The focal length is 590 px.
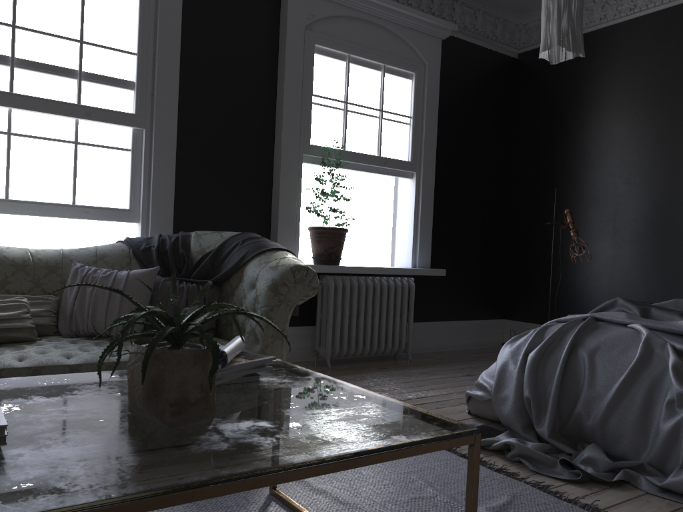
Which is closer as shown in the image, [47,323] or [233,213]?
[47,323]

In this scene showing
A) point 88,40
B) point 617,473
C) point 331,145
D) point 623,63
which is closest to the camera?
point 617,473

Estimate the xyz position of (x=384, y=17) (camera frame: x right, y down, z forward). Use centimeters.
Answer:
(42, -242, 571)

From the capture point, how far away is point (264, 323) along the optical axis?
11.3 feet

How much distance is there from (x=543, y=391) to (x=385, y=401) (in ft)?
5.90

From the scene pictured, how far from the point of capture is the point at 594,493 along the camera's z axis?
2.63m

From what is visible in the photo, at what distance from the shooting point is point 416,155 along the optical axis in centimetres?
610

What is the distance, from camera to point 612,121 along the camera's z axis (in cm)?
609

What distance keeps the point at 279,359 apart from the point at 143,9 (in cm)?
333

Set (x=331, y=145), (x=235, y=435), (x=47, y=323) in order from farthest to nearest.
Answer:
(x=331, y=145) → (x=47, y=323) → (x=235, y=435)

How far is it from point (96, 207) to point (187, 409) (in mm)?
3374

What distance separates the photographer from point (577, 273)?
6375 mm

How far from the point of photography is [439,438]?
1472 millimetres

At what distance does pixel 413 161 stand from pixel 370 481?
4050 millimetres

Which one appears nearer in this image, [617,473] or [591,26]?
[617,473]

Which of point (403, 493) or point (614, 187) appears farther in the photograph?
point (614, 187)

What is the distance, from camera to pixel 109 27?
4.36 m

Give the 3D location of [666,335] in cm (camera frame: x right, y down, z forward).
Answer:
(177, 37, 321)

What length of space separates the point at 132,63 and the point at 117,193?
98 centimetres

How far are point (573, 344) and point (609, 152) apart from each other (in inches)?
137

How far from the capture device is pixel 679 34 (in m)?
5.57

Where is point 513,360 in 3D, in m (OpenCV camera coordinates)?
(1.04, 0.56, 3.57)

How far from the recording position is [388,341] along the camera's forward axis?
18.5 feet
